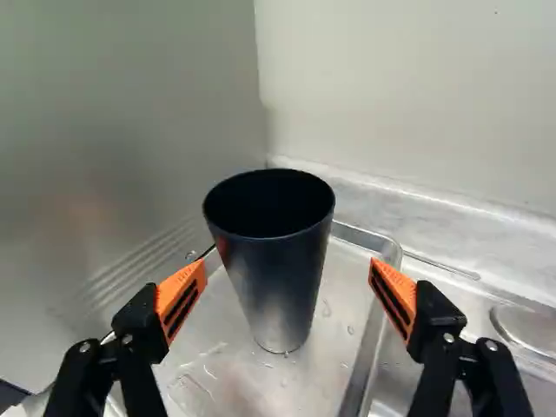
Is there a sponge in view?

No, there's no sponge.

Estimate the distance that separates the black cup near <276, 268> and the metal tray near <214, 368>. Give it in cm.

15.1 centimetres

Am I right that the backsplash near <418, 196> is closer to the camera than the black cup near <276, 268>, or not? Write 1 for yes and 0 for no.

0

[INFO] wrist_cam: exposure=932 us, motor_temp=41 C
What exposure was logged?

The logged exposure was 932 us.

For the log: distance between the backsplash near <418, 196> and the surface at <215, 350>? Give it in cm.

31.7 centimetres

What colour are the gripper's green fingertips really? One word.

Orange

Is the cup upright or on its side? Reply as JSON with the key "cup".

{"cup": "upright"}

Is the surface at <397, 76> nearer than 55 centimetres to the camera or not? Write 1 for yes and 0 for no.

1

